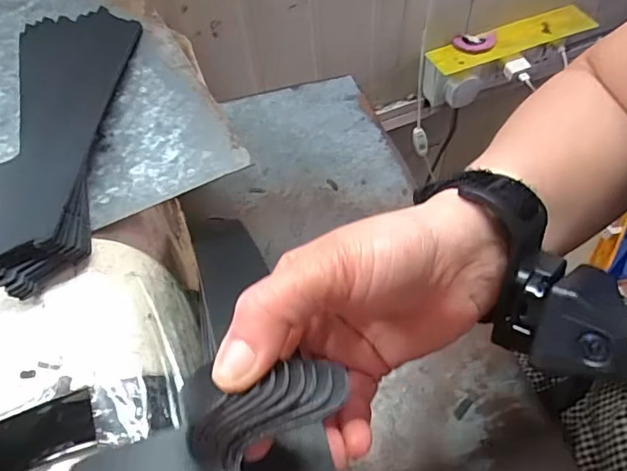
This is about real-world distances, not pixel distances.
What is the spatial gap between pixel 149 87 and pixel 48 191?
0.11 m

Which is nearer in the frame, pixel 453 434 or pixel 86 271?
pixel 86 271

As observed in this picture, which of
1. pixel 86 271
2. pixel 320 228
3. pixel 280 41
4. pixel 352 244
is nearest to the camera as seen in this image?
pixel 352 244

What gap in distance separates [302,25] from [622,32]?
465mm

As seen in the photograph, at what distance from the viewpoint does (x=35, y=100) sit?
12.83 inches

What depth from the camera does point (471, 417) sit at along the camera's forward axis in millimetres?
336

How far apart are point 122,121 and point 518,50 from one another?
2.247 feet

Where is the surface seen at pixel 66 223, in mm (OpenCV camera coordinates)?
(-123, -6, 247)

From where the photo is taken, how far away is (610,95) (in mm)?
281

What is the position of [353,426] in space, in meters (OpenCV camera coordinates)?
(0.016, 0.075, 0.201)

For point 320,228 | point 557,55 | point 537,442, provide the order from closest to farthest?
1. point 537,442
2. point 320,228
3. point 557,55

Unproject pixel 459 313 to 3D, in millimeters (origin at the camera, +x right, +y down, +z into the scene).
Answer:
(59, 31, 206)

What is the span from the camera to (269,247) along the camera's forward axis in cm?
42.7

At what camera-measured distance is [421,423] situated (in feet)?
1.09

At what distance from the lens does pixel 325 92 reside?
52.9 centimetres

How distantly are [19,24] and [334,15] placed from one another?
0.42 metres

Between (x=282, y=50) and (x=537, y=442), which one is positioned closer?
(x=537, y=442)

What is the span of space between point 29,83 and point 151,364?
8.96 inches

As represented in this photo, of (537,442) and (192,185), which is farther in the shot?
(537,442)

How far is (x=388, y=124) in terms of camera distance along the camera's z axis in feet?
2.88

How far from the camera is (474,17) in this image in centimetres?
81.0

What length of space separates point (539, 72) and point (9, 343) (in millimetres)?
901

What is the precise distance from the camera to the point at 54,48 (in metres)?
0.36
